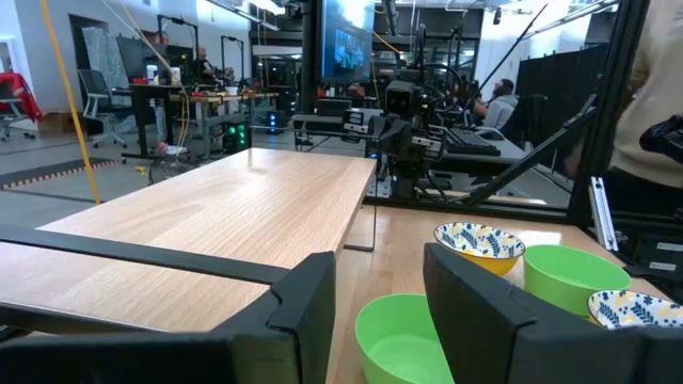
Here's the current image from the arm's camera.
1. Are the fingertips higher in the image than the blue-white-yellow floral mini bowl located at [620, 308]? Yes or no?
Yes.
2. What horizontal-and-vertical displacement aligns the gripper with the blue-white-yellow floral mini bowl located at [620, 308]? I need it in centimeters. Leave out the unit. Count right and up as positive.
(28.8, -18.6)
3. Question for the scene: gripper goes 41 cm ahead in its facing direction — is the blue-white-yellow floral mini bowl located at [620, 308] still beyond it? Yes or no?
No.
